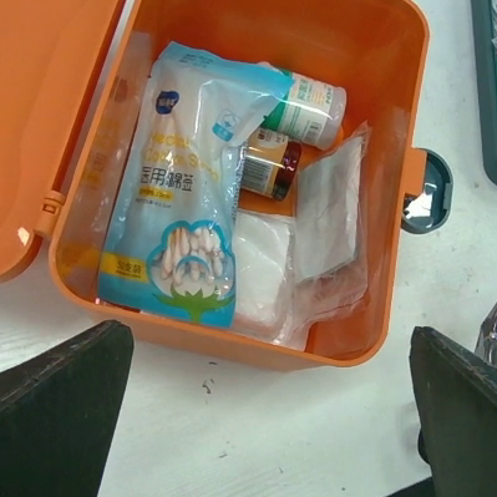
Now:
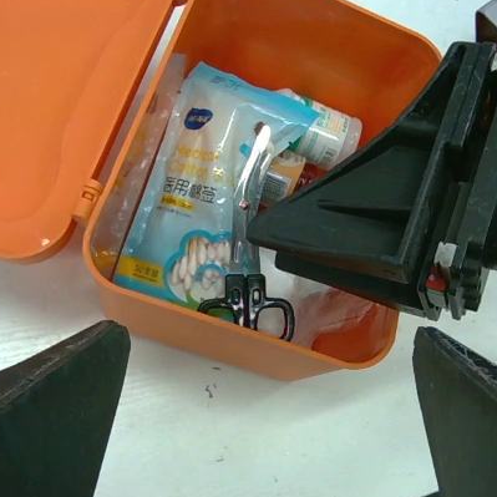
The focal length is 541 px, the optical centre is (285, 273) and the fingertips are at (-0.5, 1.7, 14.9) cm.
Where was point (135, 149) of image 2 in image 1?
[108, 140]
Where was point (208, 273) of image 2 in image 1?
[194, 264]
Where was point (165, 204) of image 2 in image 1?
[143, 196]
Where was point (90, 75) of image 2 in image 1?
[47, 70]
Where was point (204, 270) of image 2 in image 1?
[189, 262]
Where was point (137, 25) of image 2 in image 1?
[89, 14]
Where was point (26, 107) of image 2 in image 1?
out of view
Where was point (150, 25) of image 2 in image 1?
[103, 13]
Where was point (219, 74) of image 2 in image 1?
[191, 51]
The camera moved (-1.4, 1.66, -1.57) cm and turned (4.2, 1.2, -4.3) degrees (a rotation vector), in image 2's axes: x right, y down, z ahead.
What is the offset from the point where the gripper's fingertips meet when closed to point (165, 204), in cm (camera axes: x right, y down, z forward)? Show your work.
In image 1: (143, 196)
Lens distortion: small
Without the rotation = (143, 196) rotated by (-4.2, -1.2, 4.3) degrees = (137, 225)
Parallax in x = 137 - 165 = -28 px
Pixels from centre = 137 - 285 = -148 px
Depth = (focal length × move right - pixels from centre × move ahead) / parallax = (541 × (-1.4) - (-148) × (-1.57)) / (-28) = (-757.4 - 232.36) / (-28) = -989.76 / (-28) = 35.3 cm
Right of the camera = (x - centre x) × depth / focal length = (165 - 285) × 35.3 / 541 = -7.8 cm
Down from the camera = (y - centre y) × depth / focal length = (204 - 273) × 35.3 / 541 = -4.5 cm
Offset = (right, down, depth) - fingertips = (-7.8, -4.5, 35.3) - (-0.5, 1.7, 14.9) = (-7.3, -6.2, 20.4) cm
Is that point where the fingertips would close? no
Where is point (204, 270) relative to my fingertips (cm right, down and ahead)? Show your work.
In image 1: (189, 262)
Lens distortion: small
Without the rotation = (189, 262) rotated by (-4.2, -1.2, 4.3) degrees = (177, 294)
Parallax in x = 177 - 204 = -27 px
Pixels from centre = 177 - 285 = -108 px
Depth = (focal length × move right - pixels from centre × move ahead) / parallax = (541 × (-1.4) - (-108) × (-1.57)) / (-27) = (-757.4 - 169.56) / (-27) = -926.96 / (-27) = 34.3 cm
Right of the camera = (x - centre x) × depth / focal length = (204 - 285) × 34.3 / 541 = -5.1 cm
Down from the camera = (y - centre y) × depth / focal length = (270 - 273) × 34.3 / 541 = -0.2 cm
Offset = (right, down, depth) - fingertips = (-5.1, -0.2, 34.3) - (-0.5, 1.7, 14.9) = (-4.6, -1.9, 19.4) cm
Is that point where the fingertips would close? no
